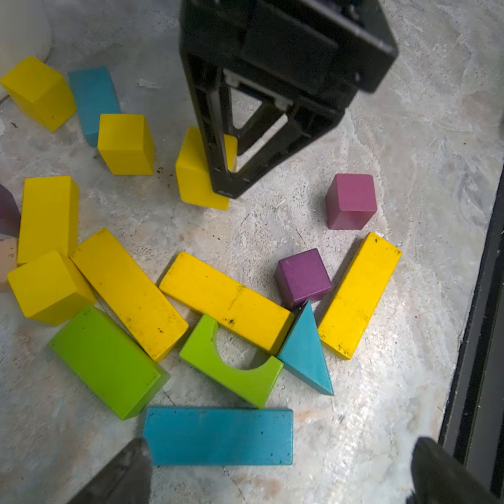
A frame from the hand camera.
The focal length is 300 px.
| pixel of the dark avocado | no dark avocado in this image |
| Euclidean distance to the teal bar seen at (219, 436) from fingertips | 10 centimeters |
